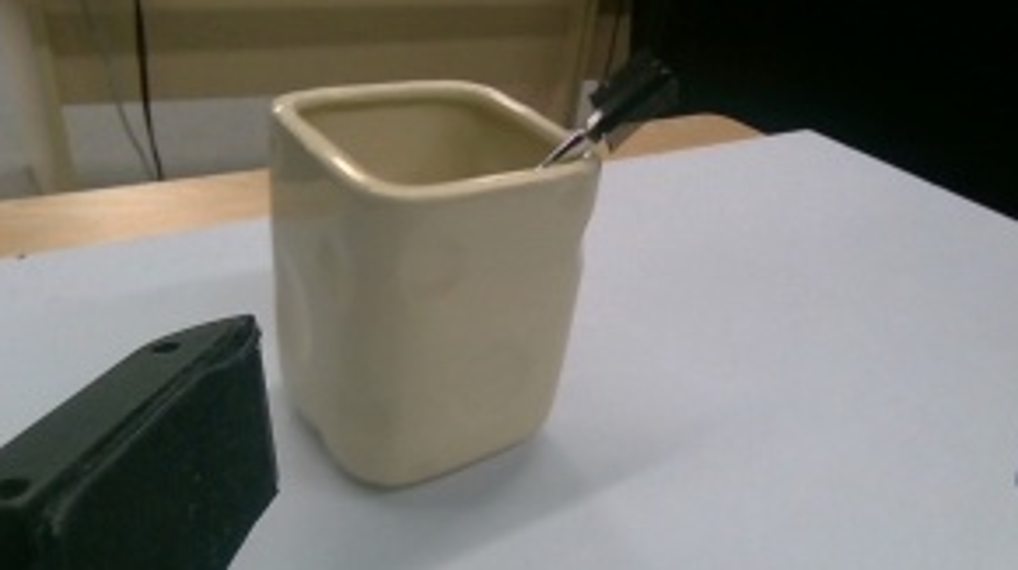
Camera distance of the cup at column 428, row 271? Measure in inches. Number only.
7.8
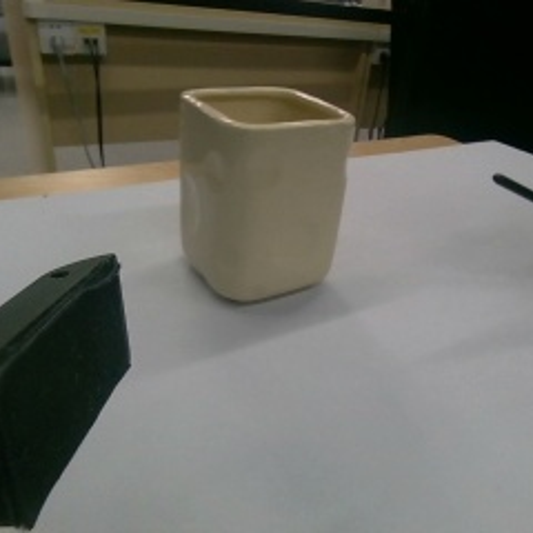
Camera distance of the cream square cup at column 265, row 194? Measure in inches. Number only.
9.7
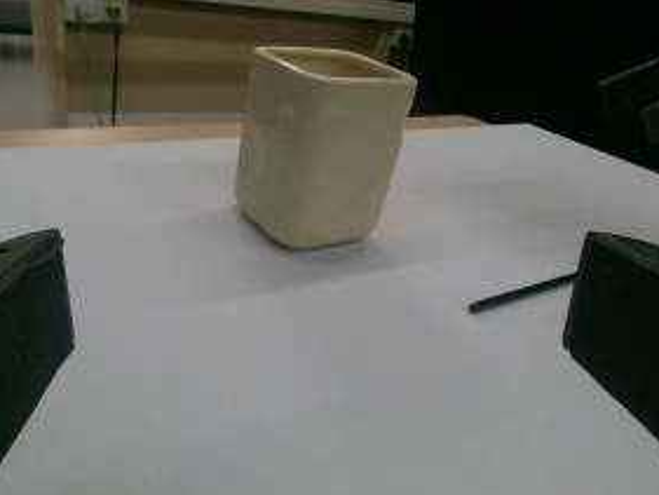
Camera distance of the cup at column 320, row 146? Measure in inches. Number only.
11.0
